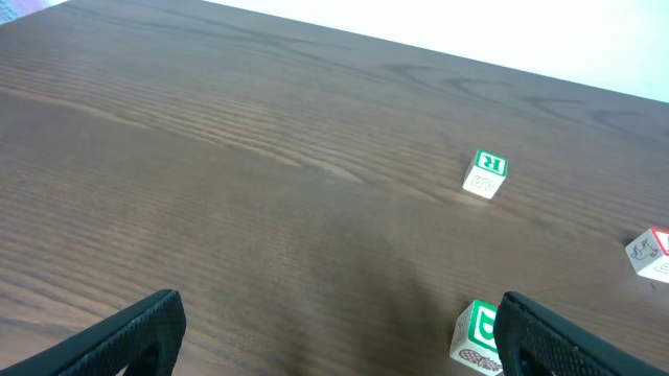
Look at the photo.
Lateral offset, tool tip to the number block @ x=646, y=251, in cm?
Answer:
right by 26.0
Moving forward 21 centimeters along where it's aimed, does the hand stay short of the number block @ x=646, y=251?
Answer:
No.
